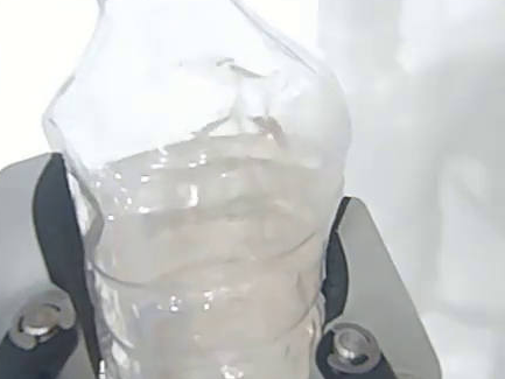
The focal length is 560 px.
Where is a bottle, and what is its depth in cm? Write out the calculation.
Location: (202, 135)
Endpoints: (81, 219), (344, 159)
Size in the image = sqrt((344 - 81)^2 + (219 - 159)^2) = 270 px
True size ≈ 5.6 cm
Distance = focal length * true size / size in the image = 560 * 5.6 / 270 = 11.6 cm
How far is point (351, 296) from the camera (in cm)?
10.5
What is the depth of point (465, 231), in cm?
21.2
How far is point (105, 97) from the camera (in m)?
0.11
